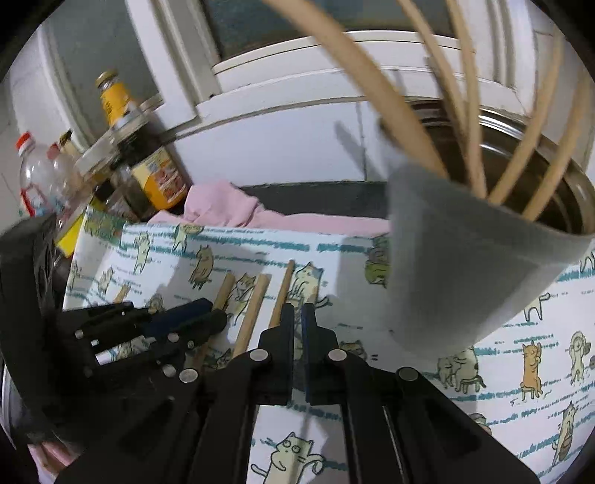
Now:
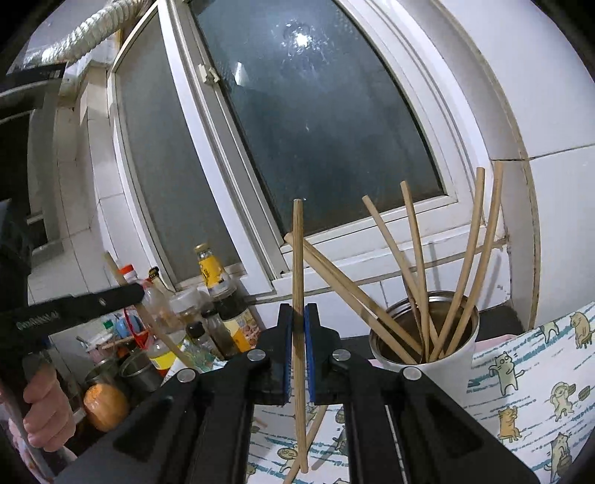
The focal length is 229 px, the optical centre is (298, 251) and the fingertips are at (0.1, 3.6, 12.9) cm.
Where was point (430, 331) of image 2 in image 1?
[479, 176]
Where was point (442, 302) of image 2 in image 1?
[502, 135]
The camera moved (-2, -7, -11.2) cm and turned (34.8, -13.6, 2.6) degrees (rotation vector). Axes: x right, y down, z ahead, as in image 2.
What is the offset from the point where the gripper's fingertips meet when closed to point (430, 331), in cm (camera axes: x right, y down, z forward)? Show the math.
Same point in image 1: (479, 176)
Lens distortion: large, but it mostly cancels out here
With the camera's turn undone = (479, 176) rotated by (-34.8, 13.6, -2.6) degrees = (581, 308)
Parallax in x = 581 - 430 = 151 px
Pixels from centre = 581 - 298 = 283 px
Depth = (focal length · move right - pixels from centre · move ahead) / parallax = (229 · (-2) - 283 · (-11.2)) / 151 = (-458 - (-3169.6)) / 151 = 2711.6 / 151 = 18.0 cm
Right of the camera ≈ 12.4 cm
Down from the camera ≈ 7.5 cm
From the fingertips = (right, down, depth) - fingertips = (12.4, 7.5, 18.0) - (0.1, 3.6, 12.9) = (12.3, 3.9, 5.1) cm
If I closed now, would that point be between the fingertips? no
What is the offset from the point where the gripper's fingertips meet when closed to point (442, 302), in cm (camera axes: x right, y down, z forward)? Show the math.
Same point in image 1: (502, 135)
Lens distortion: too large to triangulate
Depth by eye ≈ 18.1 cm
Right of the camera ≈ 13.6 cm
Down from the camera ≈ 4.9 cm
From the fingertips = (right, down, depth) - fingertips = (13.6, 4.9, 18.1) - (0.1, 3.6, 12.9) = (13.5, 1.3, 5.2) cm
If I closed now, would that point be between the fingertips? no
